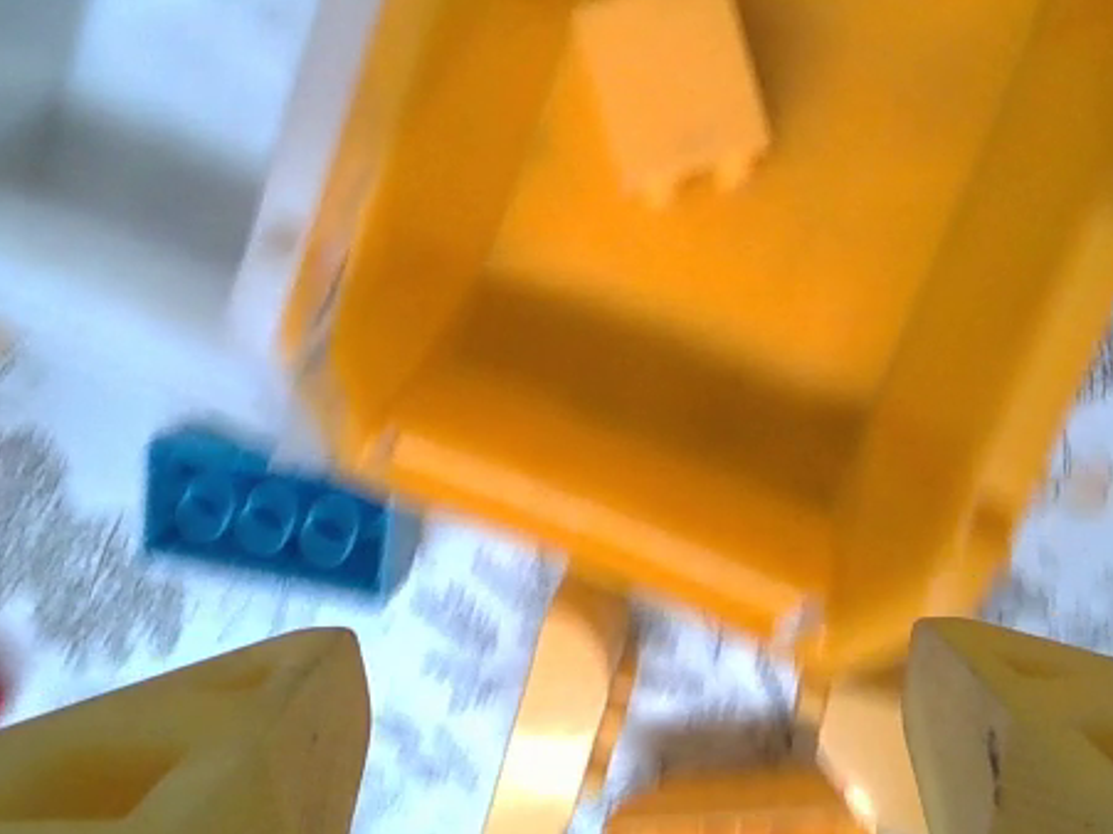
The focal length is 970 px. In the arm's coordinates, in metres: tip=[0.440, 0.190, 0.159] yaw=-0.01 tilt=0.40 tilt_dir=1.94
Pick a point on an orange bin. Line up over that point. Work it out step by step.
Orange bin: at (773, 398)
Where the gripper would land: (718, 407)
Gap right in the image: about 0.013 m
Gap up in the image: about 0.002 m
Image right, in the arm's axes = (cos(yaw), sin(yaw)) = (cos(-0.01), sin(-0.01)) = (1.000, -0.010)
Image up, in the arm's axes = (-sin(yaw), cos(yaw)) = (0.010, 1.000)
Move = gap right * image right + gap up * image up = 0.013 * (1.000, -0.010) + 0.002 * (0.010, 1.000) = (0.013, 0.002) m
Goal = tip + move = (0.440, 0.190) + (0.013, 0.002) = (0.453, 0.192) m
Distance to move = sqrt(0.013^2 + 0.002^2) = 0.013 m
Lined up already (within 0.02 m)? 0.013 < 0.02, so yes
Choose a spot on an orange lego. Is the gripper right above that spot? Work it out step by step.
Orange lego: at (662, 53)
Where the gripper would land: (718, 407)
Gap right in the image: about -0.008 m
Gap up in the image: about 0.078 m
Image right, in the arm's axes = (cos(yaw), sin(yaw)) = (cos(-0.01), sin(-0.01)) = (1.000, -0.010)
Image up, in the arm's axes = (-sin(yaw), cos(yaw)) = (0.010, 1.000)
Move = gap right * image right + gap up * image up = -0.008 * (1.000, -0.010) + 0.078 * (0.010, 1.000) = (-0.007, 0.078) m
Goal = tip + move = (0.440, 0.190) + (-0.007, 0.078) = (0.433, 0.268) m
Distance to move = sqrt((-0.007)^2 + 0.078^2) = 0.078 m
Lined up (within 0.02 m)? 0.078 >= 0.02, so no
